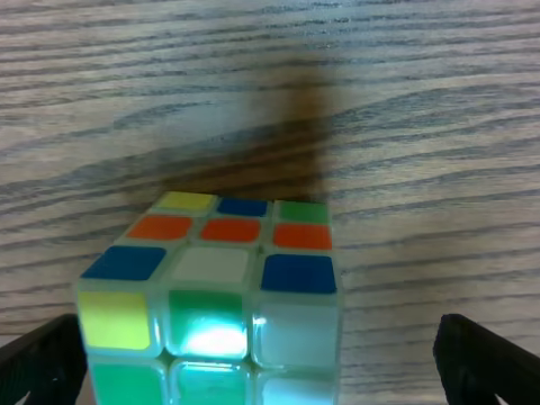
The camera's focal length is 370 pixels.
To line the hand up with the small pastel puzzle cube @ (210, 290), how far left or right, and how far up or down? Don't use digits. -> Left one centimetre, up two centimetres
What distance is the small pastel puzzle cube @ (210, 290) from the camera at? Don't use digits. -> Seven centimetres
